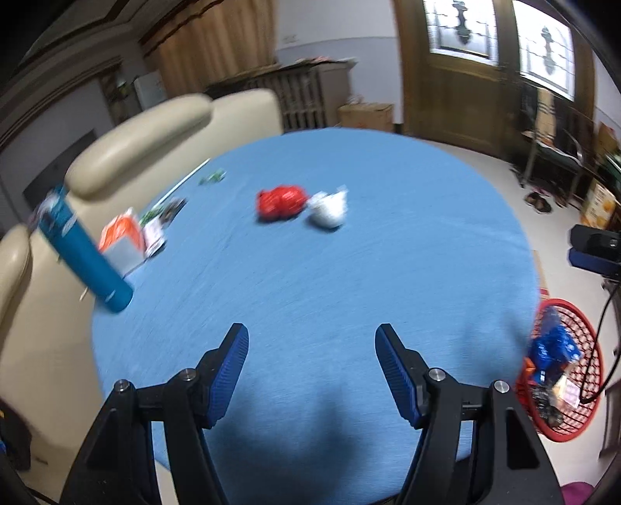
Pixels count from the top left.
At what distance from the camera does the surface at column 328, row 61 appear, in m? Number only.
1.572

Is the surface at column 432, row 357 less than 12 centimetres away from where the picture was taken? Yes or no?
No

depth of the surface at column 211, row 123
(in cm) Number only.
67.0

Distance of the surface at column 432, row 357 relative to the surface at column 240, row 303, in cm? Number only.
22.8

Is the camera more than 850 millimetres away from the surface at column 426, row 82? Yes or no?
Yes

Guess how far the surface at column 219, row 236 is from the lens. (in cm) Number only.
38.6

